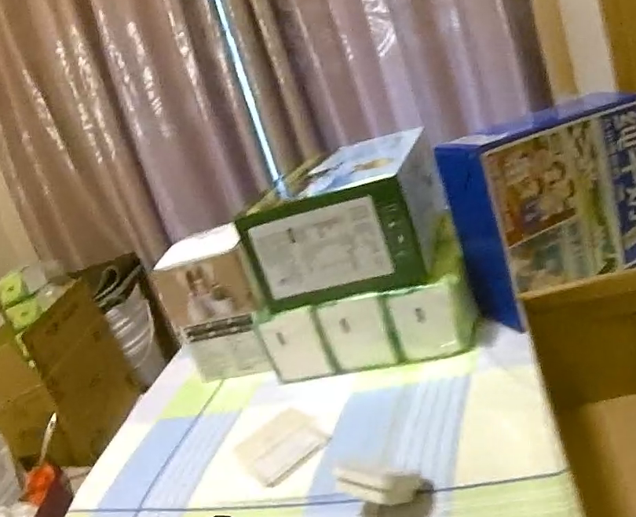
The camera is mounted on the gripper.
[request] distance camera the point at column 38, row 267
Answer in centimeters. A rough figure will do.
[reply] about 161 centimeters
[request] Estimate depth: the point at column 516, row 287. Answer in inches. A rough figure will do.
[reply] about 25 inches
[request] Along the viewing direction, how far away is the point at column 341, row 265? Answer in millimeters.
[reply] about 669 millimeters
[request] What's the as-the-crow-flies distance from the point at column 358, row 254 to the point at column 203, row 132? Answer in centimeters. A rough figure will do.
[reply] about 122 centimeters
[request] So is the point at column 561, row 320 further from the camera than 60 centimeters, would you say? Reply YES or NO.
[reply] NO
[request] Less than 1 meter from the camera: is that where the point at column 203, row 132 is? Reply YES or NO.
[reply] NO
